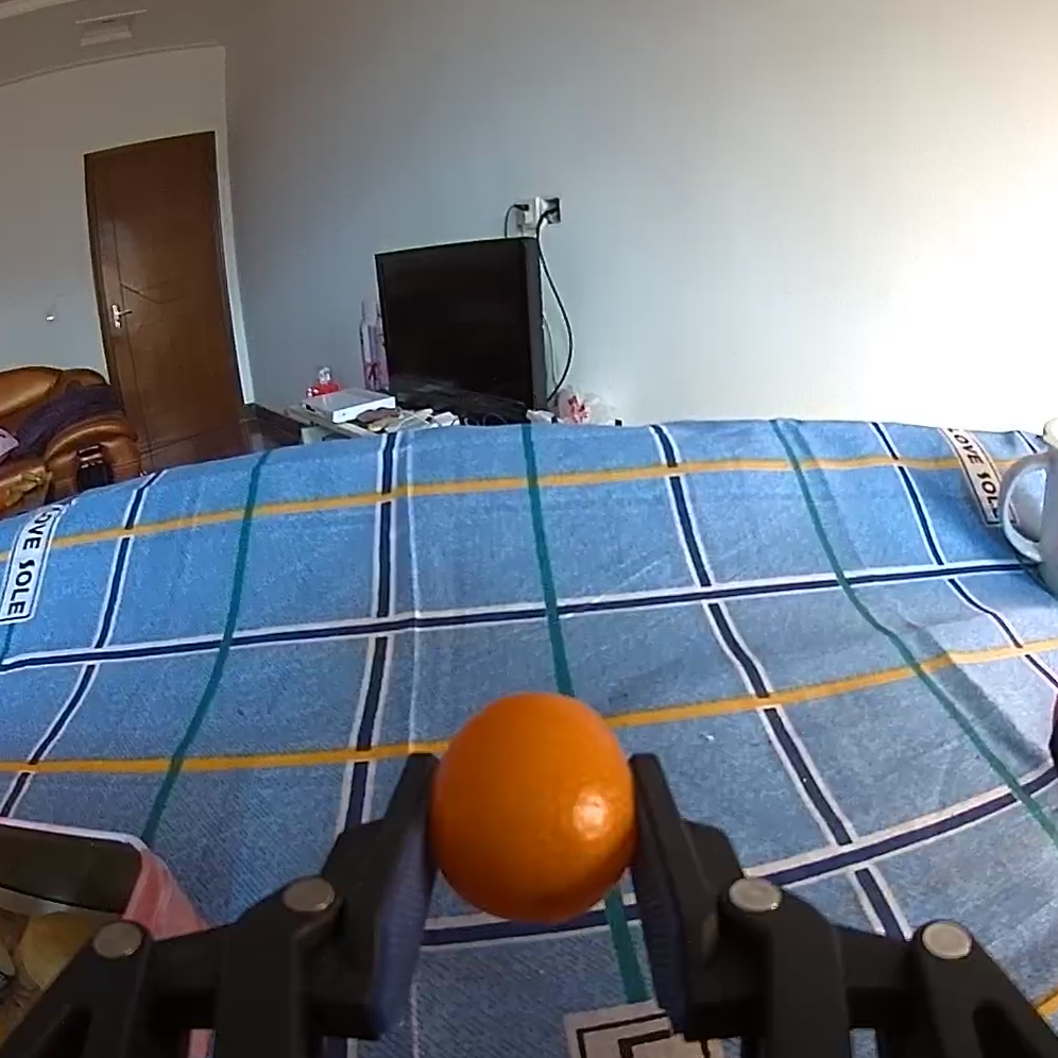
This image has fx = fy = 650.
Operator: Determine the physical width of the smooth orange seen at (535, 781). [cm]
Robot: 3.2 centimetres, roughly.
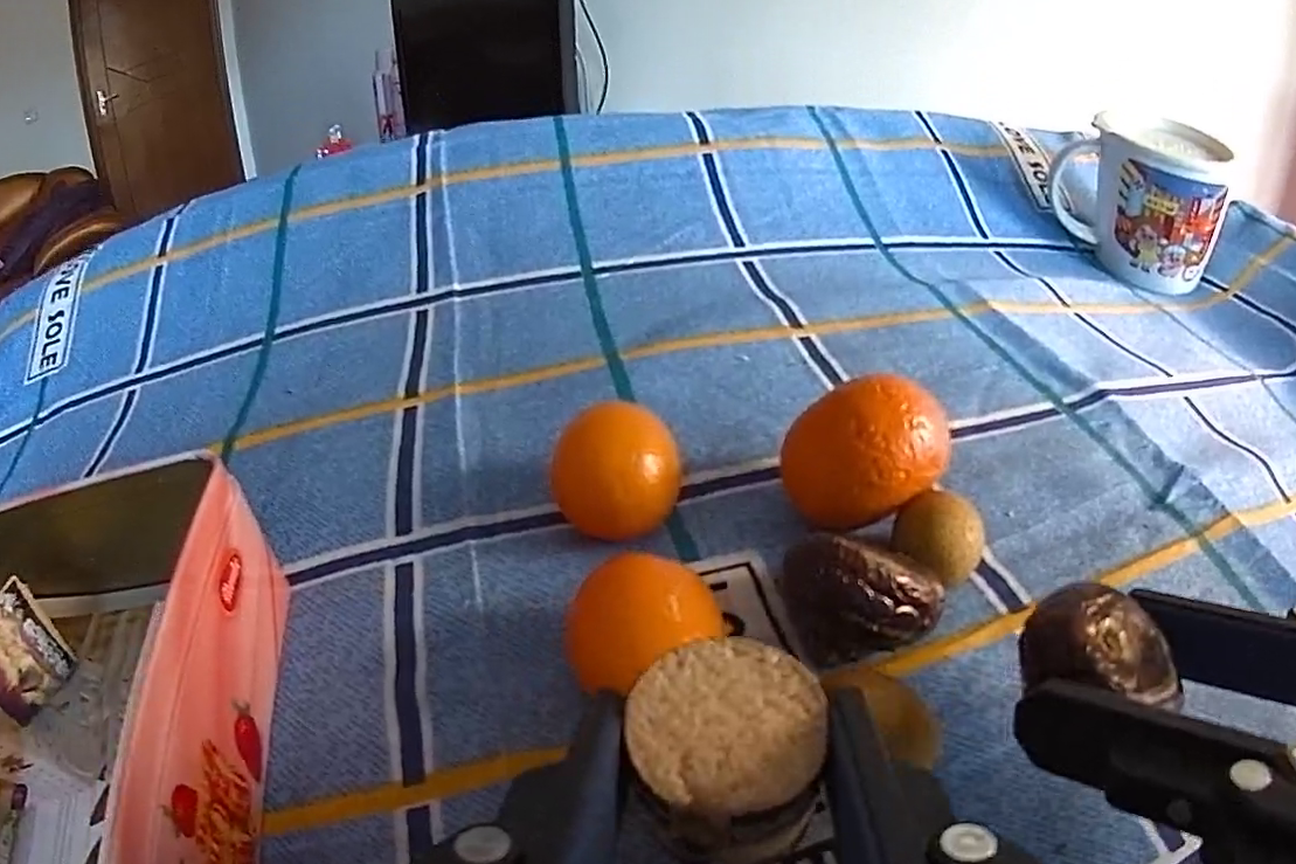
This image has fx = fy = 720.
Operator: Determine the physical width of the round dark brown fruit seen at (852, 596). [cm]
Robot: 3.1 centimetres, roughly.
